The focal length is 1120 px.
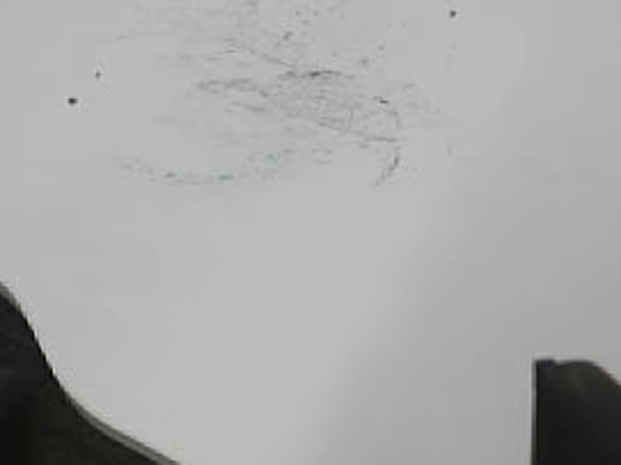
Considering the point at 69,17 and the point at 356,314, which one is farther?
the point at 69,17

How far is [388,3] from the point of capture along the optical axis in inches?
15.93

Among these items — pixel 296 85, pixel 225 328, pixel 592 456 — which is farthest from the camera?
pixel 296 85

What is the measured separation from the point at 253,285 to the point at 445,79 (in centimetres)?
10.3

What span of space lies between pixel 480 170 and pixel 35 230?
0.148 meters

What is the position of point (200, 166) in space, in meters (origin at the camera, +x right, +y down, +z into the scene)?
(-0.037, -0.022, 0.372)

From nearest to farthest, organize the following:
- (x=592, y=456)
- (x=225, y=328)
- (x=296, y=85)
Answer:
(x=592, y=456), (x=225, y=328), (x=296, y=85)

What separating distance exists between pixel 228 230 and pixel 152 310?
3.6cm

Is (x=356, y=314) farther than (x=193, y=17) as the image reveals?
No

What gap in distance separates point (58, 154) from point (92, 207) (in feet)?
0.076

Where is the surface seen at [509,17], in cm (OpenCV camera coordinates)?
(7.2, -7.8, 40.5)

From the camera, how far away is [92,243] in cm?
35.8

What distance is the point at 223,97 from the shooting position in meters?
0.384

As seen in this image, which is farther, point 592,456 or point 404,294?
point 404,294

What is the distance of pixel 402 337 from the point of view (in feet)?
1.153

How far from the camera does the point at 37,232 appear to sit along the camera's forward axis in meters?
0.359

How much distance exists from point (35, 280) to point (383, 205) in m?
0.114

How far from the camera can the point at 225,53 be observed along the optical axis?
39.1cm

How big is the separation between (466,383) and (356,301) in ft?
0.139

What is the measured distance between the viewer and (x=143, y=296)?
352 mm

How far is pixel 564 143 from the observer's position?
0.384m

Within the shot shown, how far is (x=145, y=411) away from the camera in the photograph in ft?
1.106

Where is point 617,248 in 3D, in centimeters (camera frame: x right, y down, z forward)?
(10.0, 0.5, 36.8)
